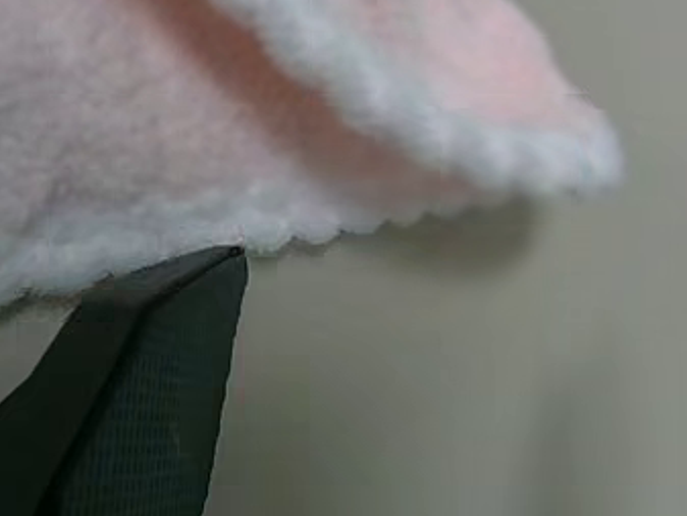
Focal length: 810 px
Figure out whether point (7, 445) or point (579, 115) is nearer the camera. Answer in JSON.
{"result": "point (7, 445)"}
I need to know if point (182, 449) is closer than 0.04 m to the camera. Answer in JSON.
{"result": false}
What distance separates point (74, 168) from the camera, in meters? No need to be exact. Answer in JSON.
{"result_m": 0.09}
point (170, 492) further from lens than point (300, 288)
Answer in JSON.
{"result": false}
